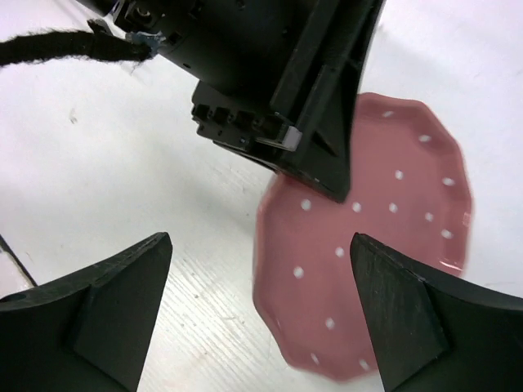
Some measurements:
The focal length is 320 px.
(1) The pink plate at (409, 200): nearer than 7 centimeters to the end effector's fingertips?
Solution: No
